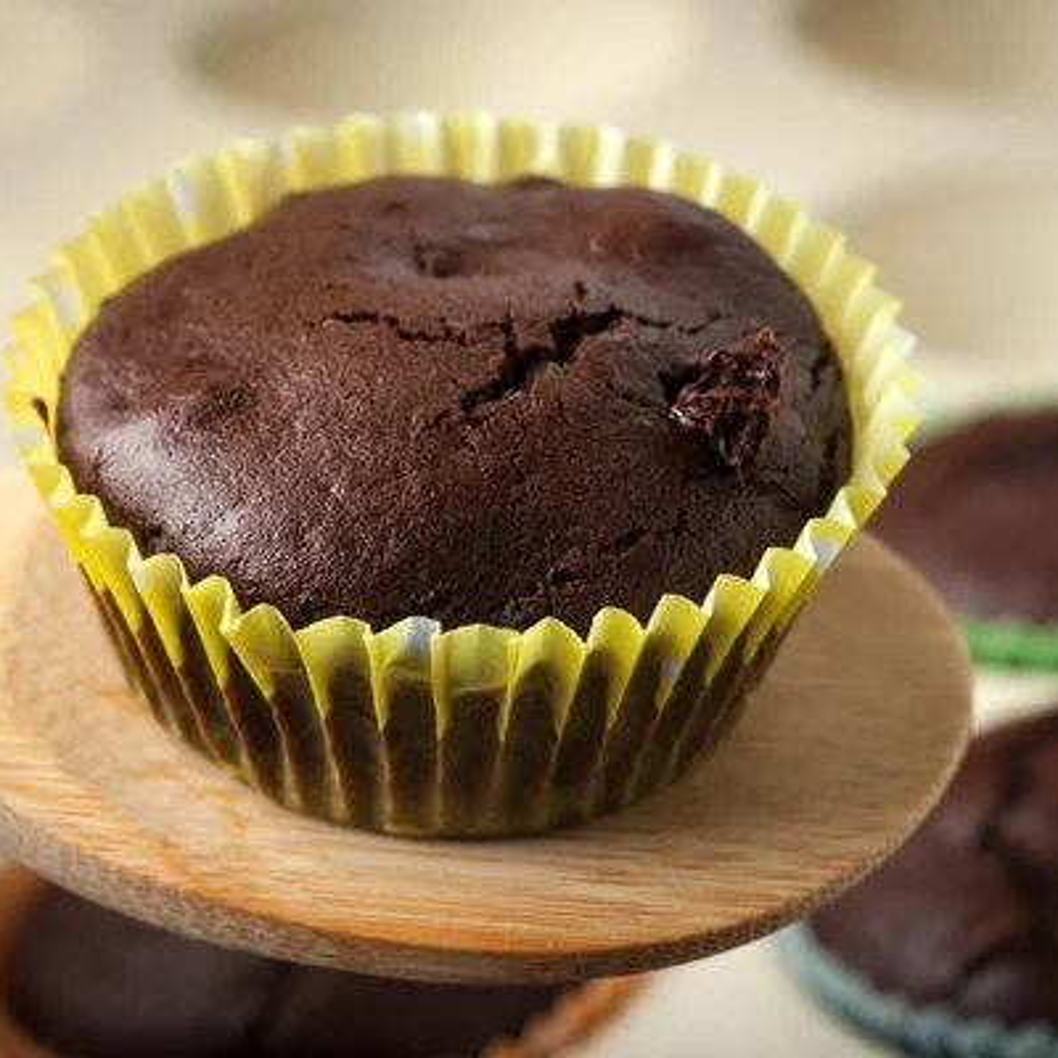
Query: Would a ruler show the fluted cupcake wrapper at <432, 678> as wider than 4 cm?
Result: Yes.
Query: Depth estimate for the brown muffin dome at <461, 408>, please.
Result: Roughly 22.4 cm.
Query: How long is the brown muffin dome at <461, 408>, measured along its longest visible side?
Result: Roughly 6.0 cm.
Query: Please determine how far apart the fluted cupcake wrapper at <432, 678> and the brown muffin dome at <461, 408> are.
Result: Roughly 2.1 cm.
